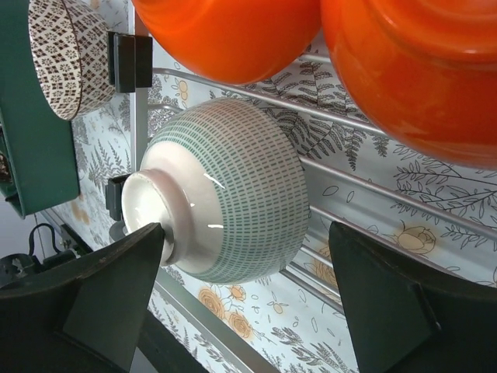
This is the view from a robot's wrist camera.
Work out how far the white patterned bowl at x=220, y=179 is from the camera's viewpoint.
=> About 13.0 centimetres.
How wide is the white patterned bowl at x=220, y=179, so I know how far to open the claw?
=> About 9.1 centimetres.
